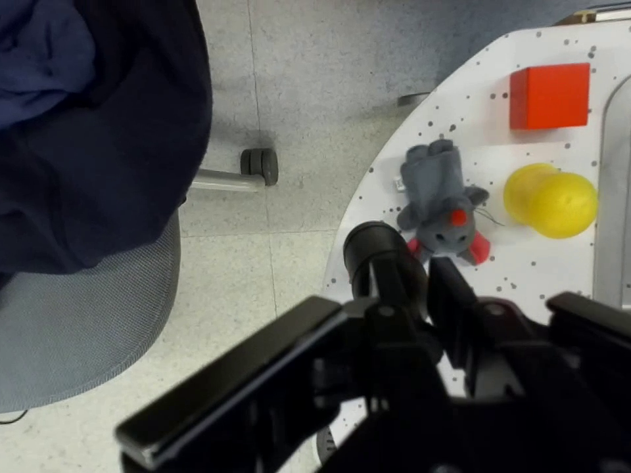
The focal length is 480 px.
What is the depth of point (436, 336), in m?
0.147
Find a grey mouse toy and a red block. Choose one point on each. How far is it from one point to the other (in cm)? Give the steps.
Grey mouse toy: pixel (439, 190), depth ≈ 24.6 cm
Red block: pixel (551, 96), depth ≈ 22.7 cm
Gap in the image plane ≈ 6.5 cm
Depth gap = 24.6 − 22.7 = 1.9 cm
Total distance = √(gap in the image plane² + depth gap²) = √(6.5² + 1.9²) = 6.8 cm
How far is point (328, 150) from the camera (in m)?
0.807
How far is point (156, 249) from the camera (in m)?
0.409
